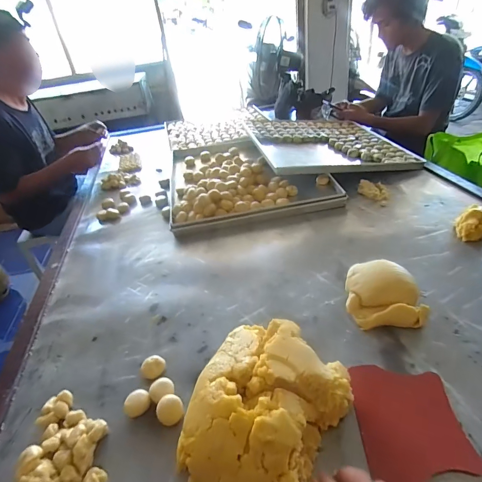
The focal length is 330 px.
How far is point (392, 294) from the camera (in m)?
0.600
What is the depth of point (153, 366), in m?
0.560
